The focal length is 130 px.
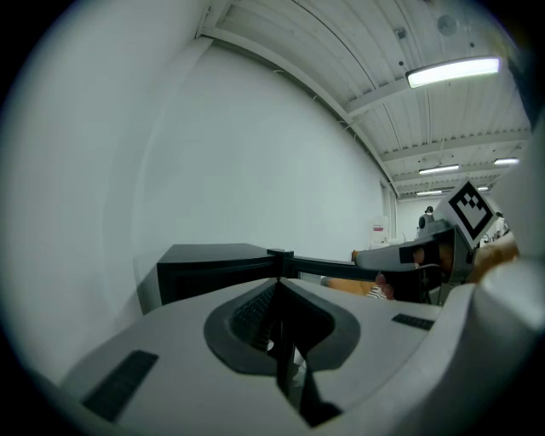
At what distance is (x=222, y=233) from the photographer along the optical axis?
641 mm

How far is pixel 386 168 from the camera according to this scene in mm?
2827

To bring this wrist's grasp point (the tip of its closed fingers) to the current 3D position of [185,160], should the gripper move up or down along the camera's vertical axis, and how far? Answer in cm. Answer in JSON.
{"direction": "up", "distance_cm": 33.0}

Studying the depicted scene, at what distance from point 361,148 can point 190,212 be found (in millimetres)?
2922

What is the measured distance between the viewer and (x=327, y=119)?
4.541 feet

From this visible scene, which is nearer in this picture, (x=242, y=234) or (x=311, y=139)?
(x=242, y=234)

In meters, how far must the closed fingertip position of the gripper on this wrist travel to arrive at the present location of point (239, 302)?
0.05

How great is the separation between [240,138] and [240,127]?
87mm

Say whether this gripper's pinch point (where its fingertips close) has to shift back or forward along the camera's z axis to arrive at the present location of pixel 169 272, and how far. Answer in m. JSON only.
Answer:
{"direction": "forward", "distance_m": 0.124}

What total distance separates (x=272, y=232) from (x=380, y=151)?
3.40 metres

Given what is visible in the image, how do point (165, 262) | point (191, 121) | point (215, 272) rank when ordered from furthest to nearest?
1. point (191, 121)
2. point (215, 272)
3. point (165, 262)

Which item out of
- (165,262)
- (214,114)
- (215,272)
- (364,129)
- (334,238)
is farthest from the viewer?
(364,129)

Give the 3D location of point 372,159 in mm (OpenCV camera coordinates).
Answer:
(2362, -1364, 2527)

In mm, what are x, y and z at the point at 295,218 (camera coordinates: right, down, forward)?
(158, 18, 949)

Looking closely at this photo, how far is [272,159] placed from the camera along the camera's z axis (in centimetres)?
84.5

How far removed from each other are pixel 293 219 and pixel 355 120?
197.2 cm

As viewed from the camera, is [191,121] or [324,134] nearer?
[191,121]

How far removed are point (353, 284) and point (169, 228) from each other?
1549mm

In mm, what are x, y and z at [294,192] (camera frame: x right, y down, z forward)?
(146, -180, 951)

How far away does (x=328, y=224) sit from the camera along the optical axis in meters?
1.20

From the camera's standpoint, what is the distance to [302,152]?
1036 mm

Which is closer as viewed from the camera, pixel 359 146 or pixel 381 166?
pixel 359 146

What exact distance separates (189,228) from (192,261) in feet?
1.11

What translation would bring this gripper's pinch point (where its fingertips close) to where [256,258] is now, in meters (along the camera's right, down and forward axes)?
(-0.062, 0.074, 0.262)

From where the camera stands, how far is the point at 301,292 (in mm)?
79

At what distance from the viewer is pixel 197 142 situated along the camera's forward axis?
1.872 ft

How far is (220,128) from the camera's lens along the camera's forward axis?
64.2 centimetres
